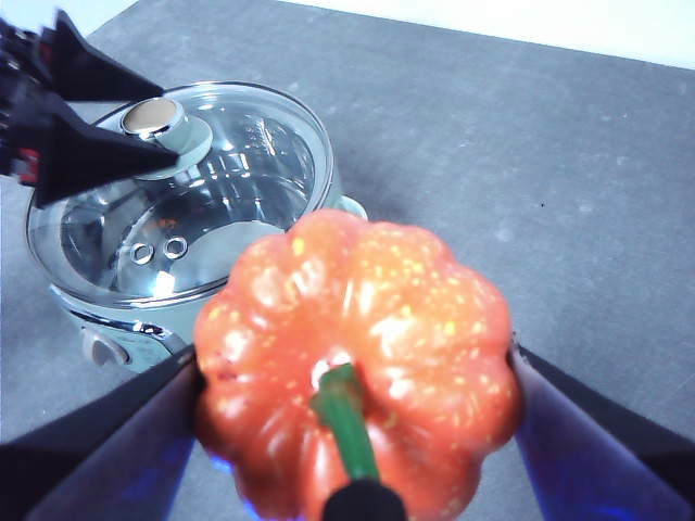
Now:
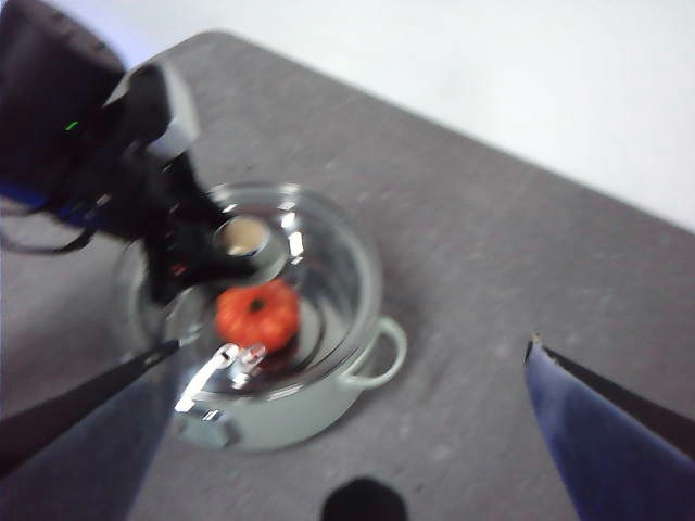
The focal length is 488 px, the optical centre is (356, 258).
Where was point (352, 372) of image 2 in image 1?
hidden
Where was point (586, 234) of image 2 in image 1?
[590, 99]
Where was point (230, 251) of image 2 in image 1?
[139, 136]
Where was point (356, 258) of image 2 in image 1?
[307, 144]
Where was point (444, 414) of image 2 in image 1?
hidden
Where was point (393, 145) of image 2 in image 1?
[361, 54]
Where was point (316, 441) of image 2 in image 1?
hidden
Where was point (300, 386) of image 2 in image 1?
hidden
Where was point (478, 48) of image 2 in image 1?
out of view
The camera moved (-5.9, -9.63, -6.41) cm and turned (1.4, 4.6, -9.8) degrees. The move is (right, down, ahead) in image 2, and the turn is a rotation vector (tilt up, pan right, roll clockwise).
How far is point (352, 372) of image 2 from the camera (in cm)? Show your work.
Same point in image 1: hidden, so can't triangulate
Depth ≈ 41.3 cm
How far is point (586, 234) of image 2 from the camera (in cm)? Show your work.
Same point in image 1: (590, 99)
Lens distortion: small
Without the rotation = (590, 99) rotated by (-1.4, -4.6, 9.8) degrees = (564, 154)
Parallax in y = 154 − 234 = -80 px
Pixels from centre = 154 − 258 = -104 px
Depth = (focal length × move down − pixels from centre × move ahead) ÷ parallax = (488 × (-9.63) − (-104) × (-6.41)) ÷ (-80) = (-4699.44 − 666.64) ÷ (-80) = -5366.08 ÷ (-80) = 67.1 cm
